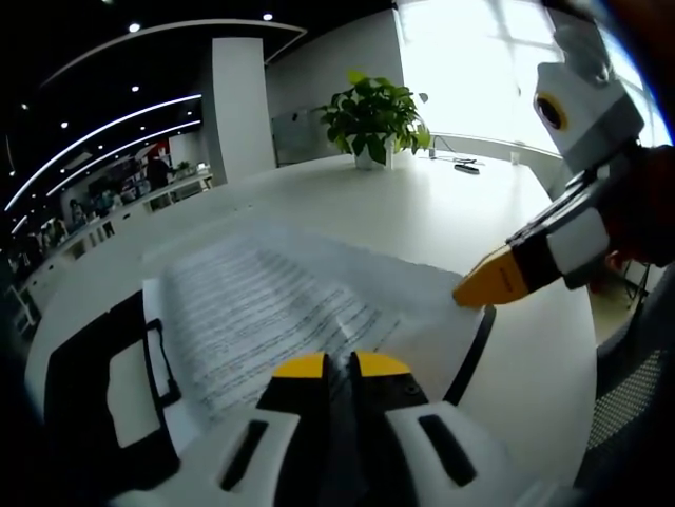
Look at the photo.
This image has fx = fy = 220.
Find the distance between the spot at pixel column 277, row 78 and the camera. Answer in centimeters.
About 283.8 centimeters
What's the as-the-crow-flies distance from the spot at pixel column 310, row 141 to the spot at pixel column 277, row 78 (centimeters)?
About 155.4 centimeters
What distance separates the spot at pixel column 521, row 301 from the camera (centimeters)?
About 14.2 centimeters
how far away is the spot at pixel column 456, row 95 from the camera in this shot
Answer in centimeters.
About 150.3 centimeters
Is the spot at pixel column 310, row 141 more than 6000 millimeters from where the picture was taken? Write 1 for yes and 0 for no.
0
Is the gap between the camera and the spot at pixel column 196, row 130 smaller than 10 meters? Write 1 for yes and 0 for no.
1
